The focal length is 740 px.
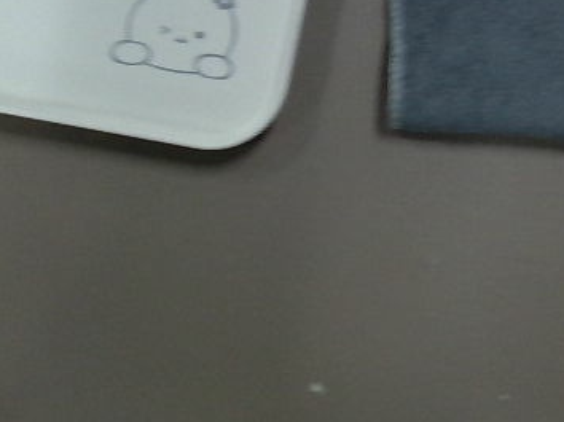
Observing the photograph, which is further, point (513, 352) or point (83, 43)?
point (83, 43)

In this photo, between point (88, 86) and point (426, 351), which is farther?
point (88, 86)

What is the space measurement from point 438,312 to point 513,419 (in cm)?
5.7

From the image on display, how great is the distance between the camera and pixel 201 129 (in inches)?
13.78

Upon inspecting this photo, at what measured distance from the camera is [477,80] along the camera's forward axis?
332mm

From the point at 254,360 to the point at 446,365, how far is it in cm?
8.8

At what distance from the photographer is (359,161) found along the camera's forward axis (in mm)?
345

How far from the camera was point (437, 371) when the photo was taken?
1.094 feet

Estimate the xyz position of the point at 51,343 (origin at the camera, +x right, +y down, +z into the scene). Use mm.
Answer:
(-108, 62, 350)

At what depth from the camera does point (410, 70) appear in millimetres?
333

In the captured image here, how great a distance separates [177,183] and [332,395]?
12.2 cm

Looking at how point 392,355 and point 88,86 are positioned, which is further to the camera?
point 88,86

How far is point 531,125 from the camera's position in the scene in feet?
1.08

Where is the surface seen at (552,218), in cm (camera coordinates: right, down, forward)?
(12.4, 0.4, 33.5)

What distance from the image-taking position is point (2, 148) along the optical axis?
36.1cm

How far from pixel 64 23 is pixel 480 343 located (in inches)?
9.85

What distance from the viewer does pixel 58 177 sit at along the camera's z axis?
1.172 feet

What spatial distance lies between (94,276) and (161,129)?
76mm

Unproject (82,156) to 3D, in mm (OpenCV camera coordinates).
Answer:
(-96, -26, 357)

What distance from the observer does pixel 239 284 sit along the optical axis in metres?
0.34

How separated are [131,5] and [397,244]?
6.82 inches
